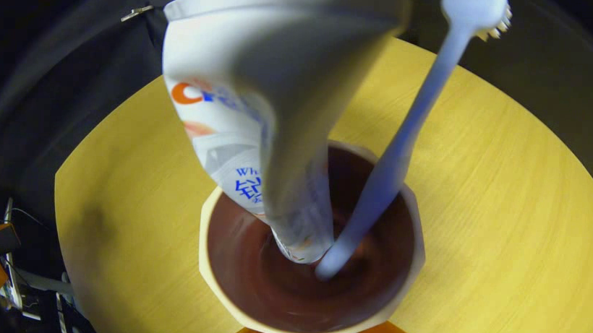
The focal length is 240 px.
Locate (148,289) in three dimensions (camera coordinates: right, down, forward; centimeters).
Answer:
(-16.0, 13.3, 17.5)

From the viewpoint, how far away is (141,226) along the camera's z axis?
217 mm

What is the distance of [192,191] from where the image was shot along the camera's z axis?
0.754ft

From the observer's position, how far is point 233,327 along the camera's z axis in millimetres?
147

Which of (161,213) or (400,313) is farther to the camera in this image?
(161,213)

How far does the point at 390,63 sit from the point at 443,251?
30.8 cm

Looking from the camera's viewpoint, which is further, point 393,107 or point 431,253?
point 393,107

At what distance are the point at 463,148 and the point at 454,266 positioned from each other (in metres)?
0.145

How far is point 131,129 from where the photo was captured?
12.58 inches

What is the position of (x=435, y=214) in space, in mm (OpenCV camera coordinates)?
(123, 44, 177)

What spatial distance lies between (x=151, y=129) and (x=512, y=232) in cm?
48.0

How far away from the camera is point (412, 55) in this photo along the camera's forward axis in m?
0.324

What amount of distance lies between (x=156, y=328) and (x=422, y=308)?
0.257 metres

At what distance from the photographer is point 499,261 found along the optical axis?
13.8cm

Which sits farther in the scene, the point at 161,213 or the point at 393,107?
the point at 393,107

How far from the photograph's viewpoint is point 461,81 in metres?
0.276

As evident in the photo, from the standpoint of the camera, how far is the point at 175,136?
0.932 ft
